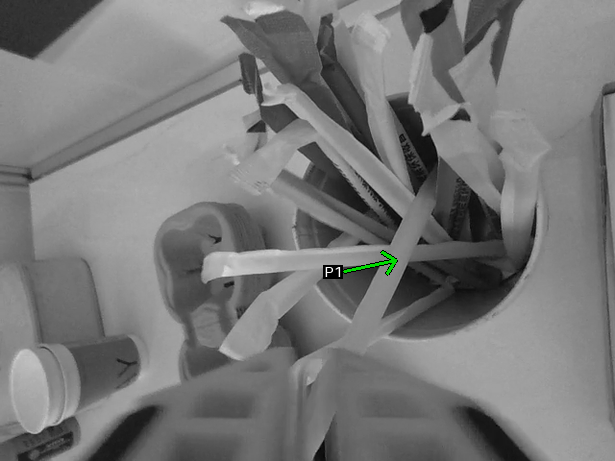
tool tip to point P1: 6 cm.
